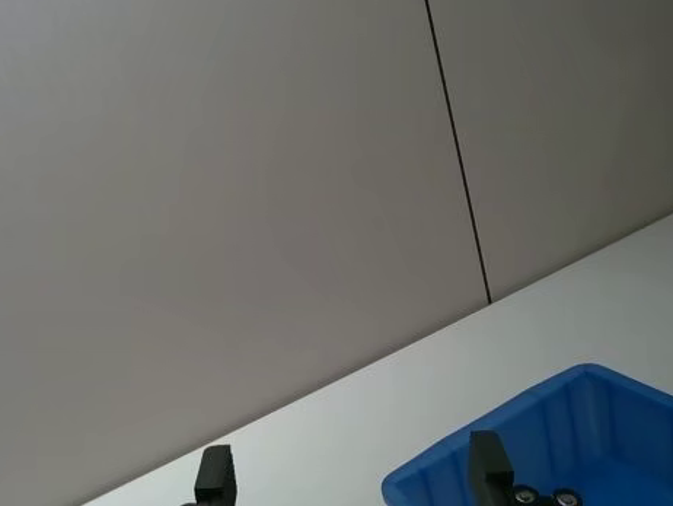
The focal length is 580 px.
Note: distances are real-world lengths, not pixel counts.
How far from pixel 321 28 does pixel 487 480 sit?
47.2 cm

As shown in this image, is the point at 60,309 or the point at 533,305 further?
the point at 533,305

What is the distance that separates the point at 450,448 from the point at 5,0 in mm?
460

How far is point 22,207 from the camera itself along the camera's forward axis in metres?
0.458

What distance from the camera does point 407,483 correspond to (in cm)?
34.2

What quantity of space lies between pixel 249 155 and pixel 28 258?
21.0 cm

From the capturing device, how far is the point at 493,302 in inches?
27.05

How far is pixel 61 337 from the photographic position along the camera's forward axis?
485mm

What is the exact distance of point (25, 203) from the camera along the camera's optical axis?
1.504 ft

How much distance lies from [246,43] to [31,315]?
30.2 centimetres

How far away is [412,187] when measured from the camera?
2.014 ft

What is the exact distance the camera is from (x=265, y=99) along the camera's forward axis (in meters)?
0.532

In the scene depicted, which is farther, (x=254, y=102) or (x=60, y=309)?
(x=254, y=102)

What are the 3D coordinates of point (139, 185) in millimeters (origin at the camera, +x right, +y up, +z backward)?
(-171, 58, -494)

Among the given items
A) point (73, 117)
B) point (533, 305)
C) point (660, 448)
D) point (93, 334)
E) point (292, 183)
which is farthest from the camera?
point (533, 305)

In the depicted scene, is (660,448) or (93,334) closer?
(660,448)

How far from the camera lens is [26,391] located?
0.480 m

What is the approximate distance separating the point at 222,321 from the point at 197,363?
0.152ft

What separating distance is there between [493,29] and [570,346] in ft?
1.116

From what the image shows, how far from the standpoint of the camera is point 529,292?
68.3cm

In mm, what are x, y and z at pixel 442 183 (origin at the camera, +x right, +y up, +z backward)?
(114, 76, -629)

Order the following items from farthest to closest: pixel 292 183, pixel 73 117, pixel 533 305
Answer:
pixel 533 305
pixel 292 183
pixel 73 117

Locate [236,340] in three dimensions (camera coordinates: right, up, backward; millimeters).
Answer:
(-97, -85, -556)
